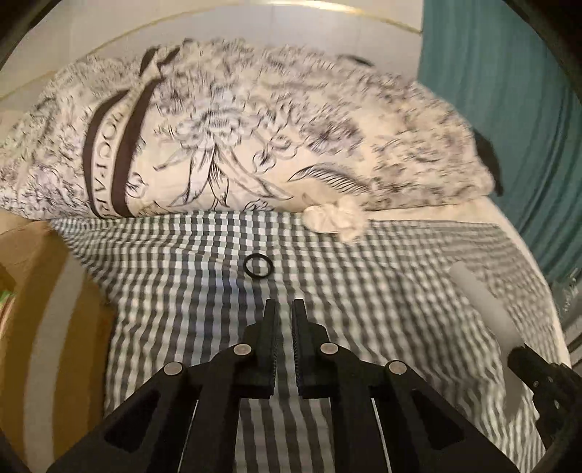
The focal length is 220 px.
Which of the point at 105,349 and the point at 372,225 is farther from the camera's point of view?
the point at 372,225

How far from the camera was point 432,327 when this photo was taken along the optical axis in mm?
217

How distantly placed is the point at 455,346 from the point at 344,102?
42.3 centimetres

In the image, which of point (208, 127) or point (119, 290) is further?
point (208, 127)

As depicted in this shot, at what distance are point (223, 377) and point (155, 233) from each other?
11.79 inches

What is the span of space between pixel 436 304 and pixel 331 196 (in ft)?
0.72

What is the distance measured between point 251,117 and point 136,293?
300 mm

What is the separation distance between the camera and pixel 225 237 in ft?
0.99

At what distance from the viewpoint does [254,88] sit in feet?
1.04

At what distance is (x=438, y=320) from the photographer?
224mm

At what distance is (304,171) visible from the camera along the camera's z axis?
0.31m

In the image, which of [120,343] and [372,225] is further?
[372,225]

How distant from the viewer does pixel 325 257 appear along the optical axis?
294 millimetres

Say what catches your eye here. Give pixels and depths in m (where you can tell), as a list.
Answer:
- floral duvet (254, 145): 0.299 m
- black ring (257, 266)
- checked bedcover (363, 291): 0.257 m

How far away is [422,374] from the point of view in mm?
177

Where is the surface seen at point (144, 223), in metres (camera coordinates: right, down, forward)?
(-0.221, -0.041, 0.307)

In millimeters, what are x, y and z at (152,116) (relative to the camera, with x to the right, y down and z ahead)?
(-234, -236, 298)

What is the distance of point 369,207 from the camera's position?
1.154 ft
